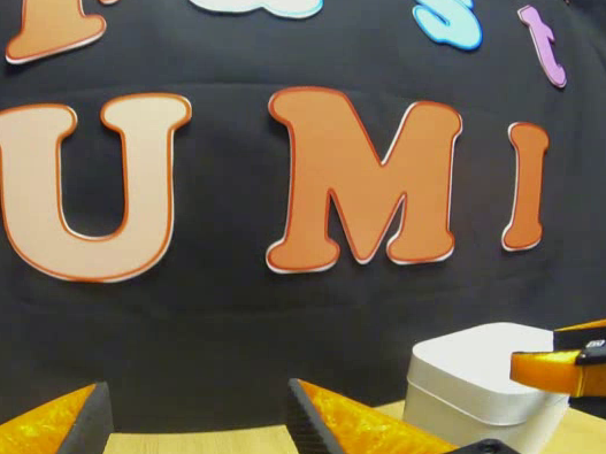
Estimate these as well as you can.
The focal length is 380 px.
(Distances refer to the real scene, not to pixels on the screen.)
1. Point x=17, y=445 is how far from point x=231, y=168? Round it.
roughly 48 cm
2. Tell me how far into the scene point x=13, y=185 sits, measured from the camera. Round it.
roughly 40 cm
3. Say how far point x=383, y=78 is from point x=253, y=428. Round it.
roughly 74 cm
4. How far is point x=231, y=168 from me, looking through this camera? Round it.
roughly 51 cm
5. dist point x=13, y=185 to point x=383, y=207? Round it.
roughly 57 cm
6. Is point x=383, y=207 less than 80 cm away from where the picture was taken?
yes
